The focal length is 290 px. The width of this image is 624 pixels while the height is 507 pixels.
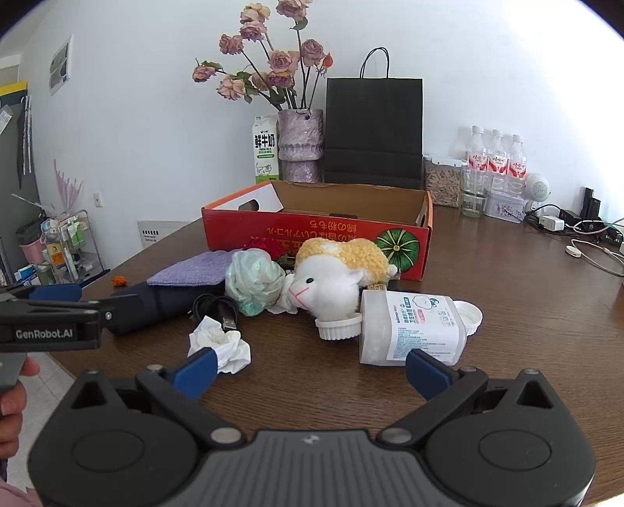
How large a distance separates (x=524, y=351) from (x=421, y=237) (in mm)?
174

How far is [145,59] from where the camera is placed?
2.632ft

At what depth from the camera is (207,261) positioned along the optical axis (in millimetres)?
348

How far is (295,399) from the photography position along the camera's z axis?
0.674 ft

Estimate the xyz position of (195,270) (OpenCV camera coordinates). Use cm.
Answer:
(-13.2, -1.2, 31.0)

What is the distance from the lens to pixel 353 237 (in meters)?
0.347

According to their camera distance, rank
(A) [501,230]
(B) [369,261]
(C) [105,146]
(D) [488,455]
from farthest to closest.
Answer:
(C) [105,146], (A) [501,230], (B) [369,261], (D) [488,455]

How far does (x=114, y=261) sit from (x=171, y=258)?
1407 mm

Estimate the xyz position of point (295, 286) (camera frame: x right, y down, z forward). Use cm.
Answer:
(-1.4, 0.4, 25.1)

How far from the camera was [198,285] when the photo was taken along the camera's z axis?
11.53 inches

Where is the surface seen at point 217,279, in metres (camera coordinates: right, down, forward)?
(-0.096, -0.002, 0.283)

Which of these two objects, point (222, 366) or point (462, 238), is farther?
point (462, 238)

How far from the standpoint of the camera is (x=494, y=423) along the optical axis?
0.172ft

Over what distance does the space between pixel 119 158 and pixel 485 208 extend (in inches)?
59.88

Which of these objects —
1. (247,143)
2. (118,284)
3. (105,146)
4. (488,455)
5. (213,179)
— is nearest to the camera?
(488,455)

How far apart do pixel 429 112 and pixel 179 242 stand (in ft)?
2.340

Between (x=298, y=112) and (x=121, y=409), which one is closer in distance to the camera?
(x=121, y=409)

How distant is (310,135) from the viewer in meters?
0.706

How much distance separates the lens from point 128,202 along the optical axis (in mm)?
1198

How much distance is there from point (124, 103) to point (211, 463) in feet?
4.931

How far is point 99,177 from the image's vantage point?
1.200m

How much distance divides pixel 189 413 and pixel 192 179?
1140 millimetres
